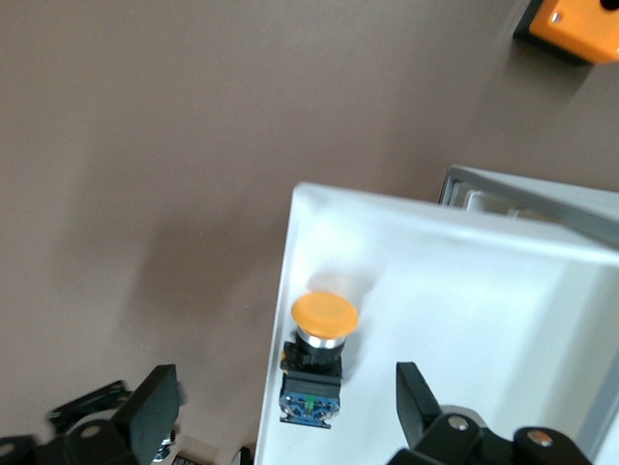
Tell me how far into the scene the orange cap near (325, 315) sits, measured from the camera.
8.1 inches
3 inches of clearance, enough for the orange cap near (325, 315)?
yes
